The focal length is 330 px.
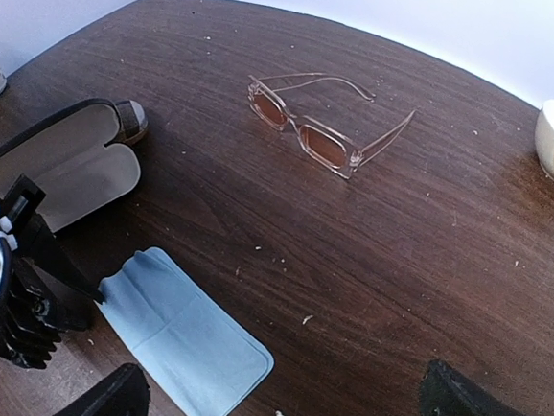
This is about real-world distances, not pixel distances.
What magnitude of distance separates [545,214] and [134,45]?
63.3 cm

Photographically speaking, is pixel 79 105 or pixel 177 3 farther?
pixel 177 3

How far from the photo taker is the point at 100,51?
0.47 meters

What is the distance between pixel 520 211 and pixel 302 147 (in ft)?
0.78

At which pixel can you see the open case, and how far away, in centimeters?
(62,172), 26.1 centimeters

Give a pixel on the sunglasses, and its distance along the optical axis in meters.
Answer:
(317, 127), 0.270 meters

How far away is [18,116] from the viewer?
374 mm

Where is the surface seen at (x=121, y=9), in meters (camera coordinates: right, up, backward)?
(-0.371, 0.475, -0.615)

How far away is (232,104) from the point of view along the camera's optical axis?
35.5cm

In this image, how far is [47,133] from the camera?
0.22 meters

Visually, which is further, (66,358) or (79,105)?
(79,105)

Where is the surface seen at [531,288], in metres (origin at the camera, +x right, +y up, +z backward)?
(0.224, -0.070, -0.219)

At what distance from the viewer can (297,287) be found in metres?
0.23

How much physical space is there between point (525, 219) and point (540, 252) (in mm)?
39

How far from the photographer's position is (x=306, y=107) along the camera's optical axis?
1.149ft

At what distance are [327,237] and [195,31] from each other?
440mm

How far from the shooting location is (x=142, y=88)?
0.39 metres

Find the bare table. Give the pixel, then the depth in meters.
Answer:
(427, 300), 0.220 meters

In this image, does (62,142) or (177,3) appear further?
(177,3)

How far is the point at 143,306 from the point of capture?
220 millimetres
